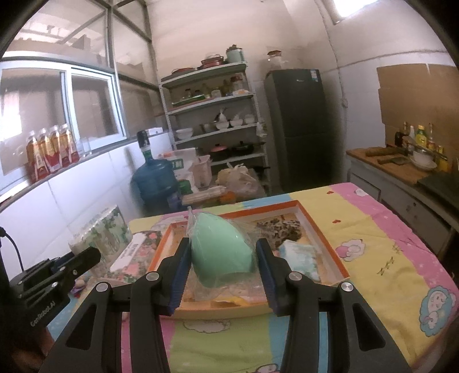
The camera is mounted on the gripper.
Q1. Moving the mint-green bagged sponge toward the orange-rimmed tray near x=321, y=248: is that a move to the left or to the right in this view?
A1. right

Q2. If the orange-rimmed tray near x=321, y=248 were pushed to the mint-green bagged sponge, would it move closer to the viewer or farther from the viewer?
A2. closer

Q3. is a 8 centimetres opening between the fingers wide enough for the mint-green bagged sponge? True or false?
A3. true

